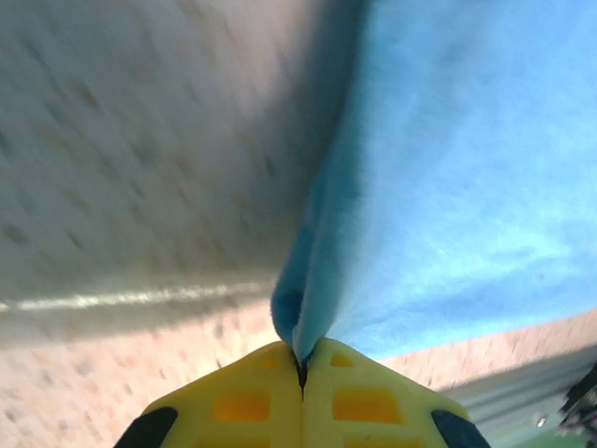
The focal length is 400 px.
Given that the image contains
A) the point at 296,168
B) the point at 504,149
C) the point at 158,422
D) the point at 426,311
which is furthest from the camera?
the point at 426,311

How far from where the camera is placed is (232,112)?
7.0 centimetres

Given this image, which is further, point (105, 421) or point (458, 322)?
point (458, 322)

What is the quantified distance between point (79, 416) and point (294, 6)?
0.108 meters

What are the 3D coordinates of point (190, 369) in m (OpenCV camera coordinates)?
(-0.029, 0.040, 0.110)

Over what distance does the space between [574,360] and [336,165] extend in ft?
0.975

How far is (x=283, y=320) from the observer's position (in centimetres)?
10.1

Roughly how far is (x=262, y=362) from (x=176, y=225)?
0.032m

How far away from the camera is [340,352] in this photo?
0.084 metres

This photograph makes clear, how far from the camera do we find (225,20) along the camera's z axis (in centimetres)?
6.1

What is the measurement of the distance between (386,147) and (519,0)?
3.8 centimetres

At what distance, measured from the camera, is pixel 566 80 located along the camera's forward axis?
0.321 ft

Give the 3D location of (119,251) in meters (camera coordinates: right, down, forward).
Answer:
(-0.035, 0.005, 0.078)

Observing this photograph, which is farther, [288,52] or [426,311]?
[426,311]

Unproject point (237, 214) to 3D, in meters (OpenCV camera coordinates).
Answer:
(-0.013, -0.002, 0.084)

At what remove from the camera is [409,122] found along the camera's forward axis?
3.39 inches

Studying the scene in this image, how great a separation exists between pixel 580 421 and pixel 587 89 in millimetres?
443

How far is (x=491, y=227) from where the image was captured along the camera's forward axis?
0.403 feet

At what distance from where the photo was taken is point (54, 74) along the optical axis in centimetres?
5.6

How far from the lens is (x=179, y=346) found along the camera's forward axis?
103mm

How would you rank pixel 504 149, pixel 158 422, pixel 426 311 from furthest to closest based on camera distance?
1. pixel 426 311
2. pixel 504 149
3. pixel 158 422

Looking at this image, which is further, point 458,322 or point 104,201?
point 458,322
